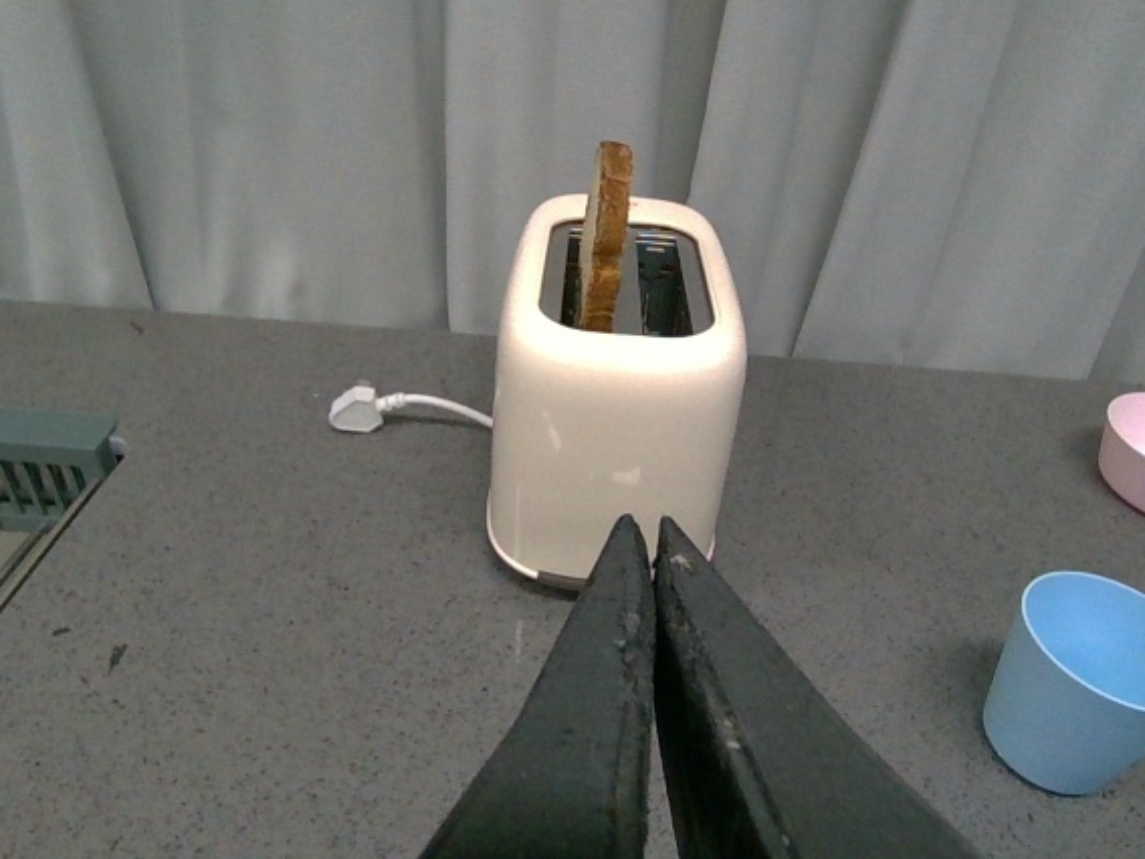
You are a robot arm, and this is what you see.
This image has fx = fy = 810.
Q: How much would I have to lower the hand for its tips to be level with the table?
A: The tips are 282 millimetres up.
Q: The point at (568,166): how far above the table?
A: Its height is 157 millimetres.
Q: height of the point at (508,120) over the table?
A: Its height is 189 millimetres.
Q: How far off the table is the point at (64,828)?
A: Its height is 0 millimetres.
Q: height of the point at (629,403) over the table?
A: It's 139 millimetres up.
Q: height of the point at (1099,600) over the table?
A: It's 71 millimetres up.
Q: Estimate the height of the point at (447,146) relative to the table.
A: It's 166 millimetres up.
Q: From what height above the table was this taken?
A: It's 353 millimetres up.
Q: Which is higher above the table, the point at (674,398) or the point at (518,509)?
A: It's the point at (674,398).
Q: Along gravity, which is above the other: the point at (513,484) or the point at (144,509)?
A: The point at (513,484) is higher.
